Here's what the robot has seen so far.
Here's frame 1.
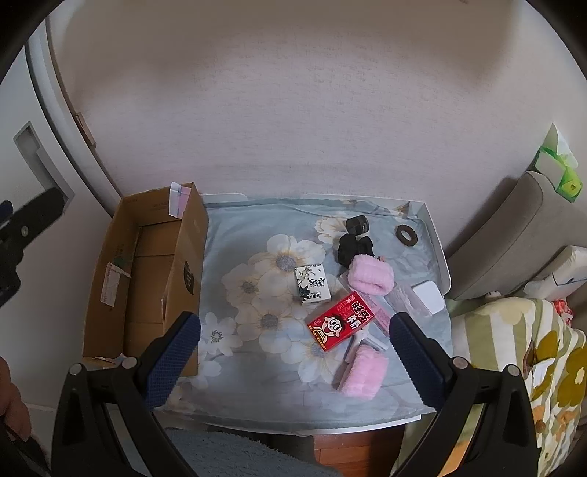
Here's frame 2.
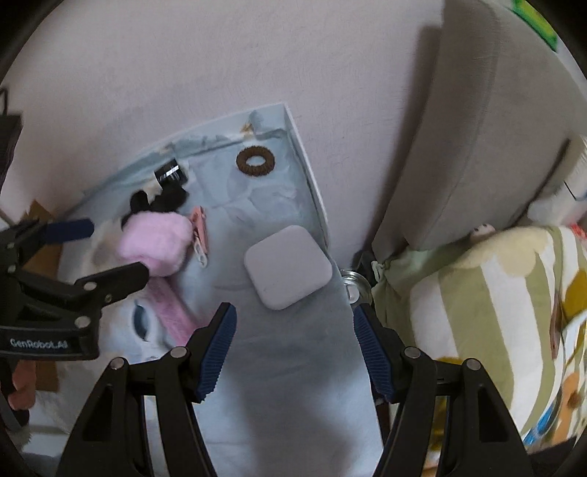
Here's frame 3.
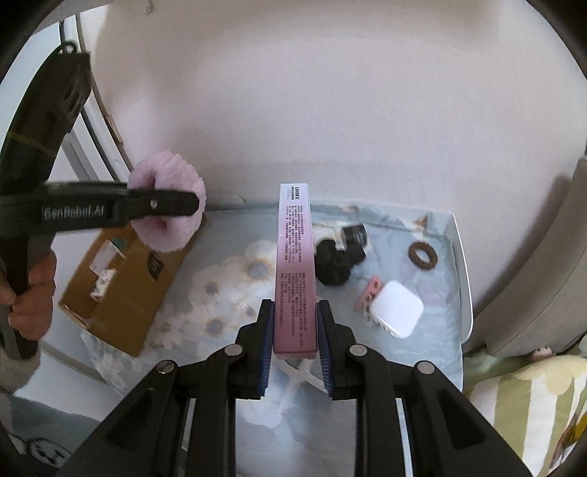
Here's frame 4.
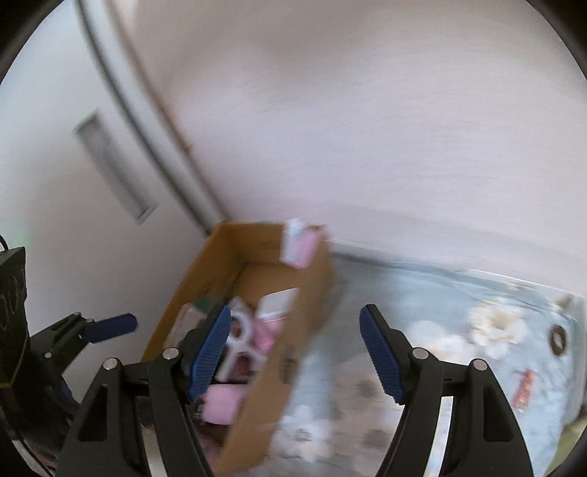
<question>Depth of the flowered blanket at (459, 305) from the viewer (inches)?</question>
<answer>Approximately 10 inches</answer>
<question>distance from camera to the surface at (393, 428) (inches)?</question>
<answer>Approximately 7 inches</answer>
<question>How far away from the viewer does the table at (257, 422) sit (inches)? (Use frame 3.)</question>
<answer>Approximately 7 inches</answer>
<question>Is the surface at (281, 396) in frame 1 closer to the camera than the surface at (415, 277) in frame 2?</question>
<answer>Yes</answer>
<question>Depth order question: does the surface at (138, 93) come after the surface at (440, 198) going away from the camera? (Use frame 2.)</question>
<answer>No</answer>
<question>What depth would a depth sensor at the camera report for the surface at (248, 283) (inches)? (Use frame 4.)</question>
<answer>Approximately 15 inches</answer>
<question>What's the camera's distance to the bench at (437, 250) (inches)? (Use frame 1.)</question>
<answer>Approximately 14 inches</answer>
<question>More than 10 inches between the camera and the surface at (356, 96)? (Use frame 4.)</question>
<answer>No</answer>
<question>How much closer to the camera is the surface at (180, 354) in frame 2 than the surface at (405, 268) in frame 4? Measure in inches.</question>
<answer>9 inches</answer>
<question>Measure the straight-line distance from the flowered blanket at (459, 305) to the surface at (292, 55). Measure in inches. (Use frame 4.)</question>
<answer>Approximately 15 inches</answer>
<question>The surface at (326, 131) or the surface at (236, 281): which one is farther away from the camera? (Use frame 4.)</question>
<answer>The surface at (236, 281)</answer>
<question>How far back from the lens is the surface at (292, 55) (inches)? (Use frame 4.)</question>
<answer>Approximately 6 inches</answer>
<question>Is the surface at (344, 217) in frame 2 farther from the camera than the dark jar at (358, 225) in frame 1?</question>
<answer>Yes</answer>
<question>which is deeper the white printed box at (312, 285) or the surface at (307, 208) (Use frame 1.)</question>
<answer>The surface at (307, 208)</answer>
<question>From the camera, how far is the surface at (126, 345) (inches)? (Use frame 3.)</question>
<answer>Approximately 9 inches</answer>
